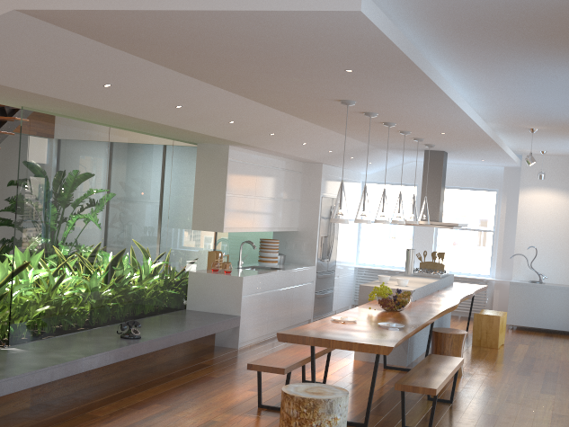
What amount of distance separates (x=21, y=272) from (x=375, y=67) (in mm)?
3429

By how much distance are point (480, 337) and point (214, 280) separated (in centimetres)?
356

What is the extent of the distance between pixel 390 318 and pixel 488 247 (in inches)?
255

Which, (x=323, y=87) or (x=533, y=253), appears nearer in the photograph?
(x=323, y=87)

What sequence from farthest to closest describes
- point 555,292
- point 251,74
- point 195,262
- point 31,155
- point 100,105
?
point 555,292, point 195,262, point 31,155, point 100,105, point 251,74

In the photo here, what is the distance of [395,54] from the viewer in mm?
4379

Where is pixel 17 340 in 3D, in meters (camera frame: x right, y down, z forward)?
(-2.13, 1.02, 6.57)

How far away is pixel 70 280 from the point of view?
23.5ft

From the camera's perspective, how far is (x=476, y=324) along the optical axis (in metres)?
10.1

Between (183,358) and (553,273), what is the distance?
646 cm

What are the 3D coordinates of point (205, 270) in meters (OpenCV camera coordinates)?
(-0.92, 0.67, 9.48)

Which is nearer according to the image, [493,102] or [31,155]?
[31,155]

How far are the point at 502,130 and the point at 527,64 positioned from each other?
4128 millimetres

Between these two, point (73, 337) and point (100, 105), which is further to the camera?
point (73, 337)

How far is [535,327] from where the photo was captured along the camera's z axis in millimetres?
11738

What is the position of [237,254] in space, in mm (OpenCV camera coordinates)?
(-602, 540, 10453)

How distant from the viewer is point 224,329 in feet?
28.1

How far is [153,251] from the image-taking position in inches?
332

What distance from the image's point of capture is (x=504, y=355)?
9.55 m

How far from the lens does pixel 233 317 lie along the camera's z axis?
8.79 meters

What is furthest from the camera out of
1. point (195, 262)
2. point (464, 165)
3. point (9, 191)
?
point (464, 165)

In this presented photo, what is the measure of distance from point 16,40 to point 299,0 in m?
1.78

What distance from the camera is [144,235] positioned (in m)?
8.26
